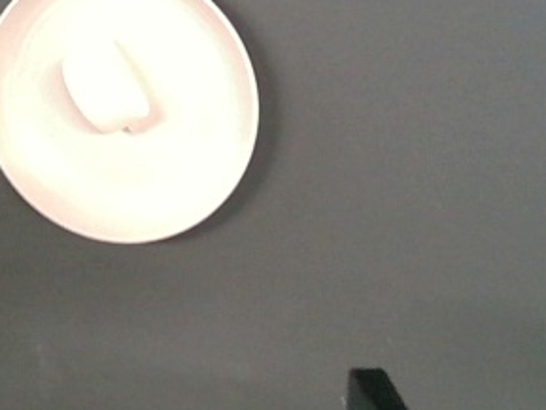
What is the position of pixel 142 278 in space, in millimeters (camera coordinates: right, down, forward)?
(-98, 55, 547)

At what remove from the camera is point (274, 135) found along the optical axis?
50.4cm

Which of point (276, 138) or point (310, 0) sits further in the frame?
point (276, 138)

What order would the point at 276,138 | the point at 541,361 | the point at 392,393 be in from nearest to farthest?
the point at 392,393 → the point at 276,138 → the point at 541,361

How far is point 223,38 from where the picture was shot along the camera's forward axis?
468 mm

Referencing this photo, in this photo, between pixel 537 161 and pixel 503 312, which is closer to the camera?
pixel 537 161

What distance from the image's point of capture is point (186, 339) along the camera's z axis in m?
0.56

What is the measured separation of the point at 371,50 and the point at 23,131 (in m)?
0.25

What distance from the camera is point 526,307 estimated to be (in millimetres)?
528

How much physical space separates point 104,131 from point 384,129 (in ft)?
0.61

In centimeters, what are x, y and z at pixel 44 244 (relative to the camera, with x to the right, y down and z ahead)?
(-17.4, 3.1, 54.4)

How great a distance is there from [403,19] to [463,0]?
0.123 ft

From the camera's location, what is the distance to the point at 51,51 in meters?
0.49

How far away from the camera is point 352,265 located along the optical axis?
1.736ft

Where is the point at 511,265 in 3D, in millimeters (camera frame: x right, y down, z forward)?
(156, 39, 519)

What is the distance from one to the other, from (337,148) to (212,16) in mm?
123

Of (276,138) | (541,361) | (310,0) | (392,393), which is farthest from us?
(541,361)

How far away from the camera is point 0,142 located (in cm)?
50.4

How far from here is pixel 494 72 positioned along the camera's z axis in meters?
0.48

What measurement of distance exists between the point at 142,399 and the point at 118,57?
27.1 centimetres

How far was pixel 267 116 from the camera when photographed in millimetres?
500

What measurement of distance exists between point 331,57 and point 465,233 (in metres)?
0.15

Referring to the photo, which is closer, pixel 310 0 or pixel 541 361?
pixel 310 0
